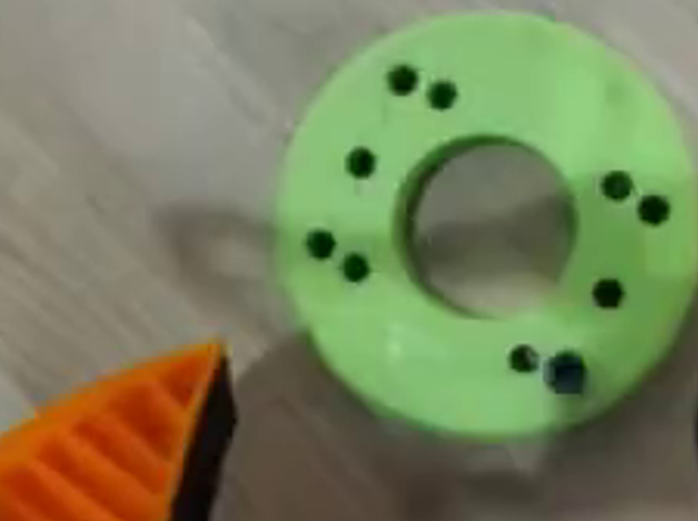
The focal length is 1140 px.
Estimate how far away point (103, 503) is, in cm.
17.1
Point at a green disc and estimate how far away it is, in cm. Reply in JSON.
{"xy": [473, 79], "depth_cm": 23.3}
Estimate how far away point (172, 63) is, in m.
0.260
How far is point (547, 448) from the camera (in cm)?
25.3
